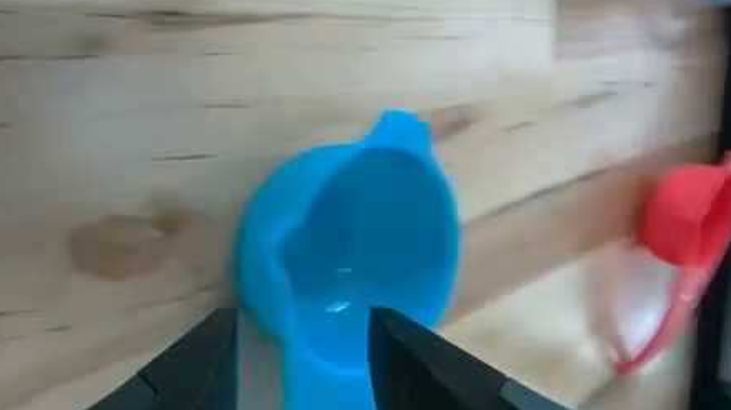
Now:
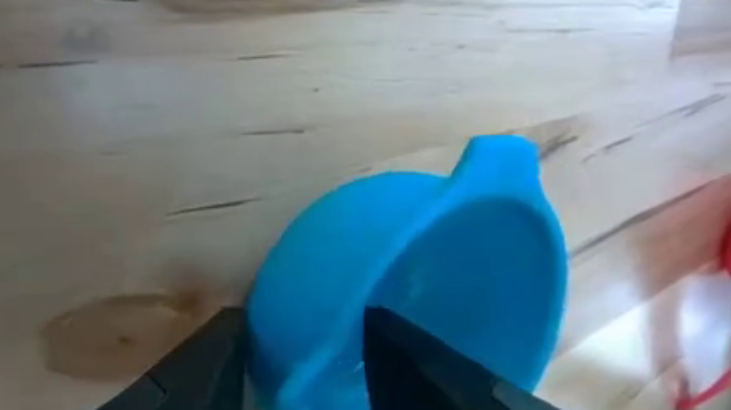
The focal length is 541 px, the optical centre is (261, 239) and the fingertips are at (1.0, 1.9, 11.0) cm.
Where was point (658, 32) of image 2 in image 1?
[536, 40]
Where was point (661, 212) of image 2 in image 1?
[569, 188]
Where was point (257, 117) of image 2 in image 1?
[213, 95]
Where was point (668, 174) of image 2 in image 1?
[570, 155]
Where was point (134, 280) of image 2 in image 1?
[127, 206]
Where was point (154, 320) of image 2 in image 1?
[146, 237]
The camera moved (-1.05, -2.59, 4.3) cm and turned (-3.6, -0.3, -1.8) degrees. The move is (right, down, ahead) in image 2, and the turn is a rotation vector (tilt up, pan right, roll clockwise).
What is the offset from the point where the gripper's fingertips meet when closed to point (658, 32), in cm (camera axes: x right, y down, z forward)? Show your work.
Match in image 1: (536, 40)
Lens distortion: small
With the camera's turn undone = (536, 40) rotated by (3.6, 0.3, 1.8) degrees = (553, 9)
Shift in x = 553 - 658 = -105 px
Pixels from centre = 553 - 261 = 292 px
Depth = (focal length * move right - pixels from centre * move ahead) / shift = (541 * (-1.05) - 292 * 4.3) / (-105) = (-568.05 - 1255.6) / (-105) = -1823.65 / (-105) = 17.4 cm
Right of the camera: about 13.0 cm
Down from the camera: about -6.7 cm
Offset = (right, down, depth) - fingertips = (13.0, -6.7, 17.4) - (1.0, 1.9, 11.0) = (12.0, -8.6, 6.4) cm
Between the fingers? no
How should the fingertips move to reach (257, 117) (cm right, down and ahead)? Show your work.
Match in image 1: (213, 95)
Lens distortion: small
With the camera's turn undone = (213, 95) rotated by (3.6, 0.3, 1.8) degrees = (220, 57)
Shift in y = 57 - 117 = -60 px
Pixels from centre = 57 - 239 = -182 px
Depth = (focal length * move down - pixels from centre * move ahead) / shift = (541 * (-2.59) - (-182) * 4.3) / (-60) = (-1401.19 - (-782.6)) / (-60) = -618.59 / (-60) = 10.3 cm
Right of the camera = (x - centre x) * depth / focal length = (257 - 261) * 10.3 / 541 = -0.1 cm
Down from the camera = (y - centre y) * depth / focal length = (117 - 239) * 10.3 / 541 = -2.3 cm
Offset = (right, down, depth) - fingertips = (-0.1, -2.3, 10.3) - (1.0, 1.9, 11.0) = (-1.1, -4.2, -0.7) cm
Between the fingers? no
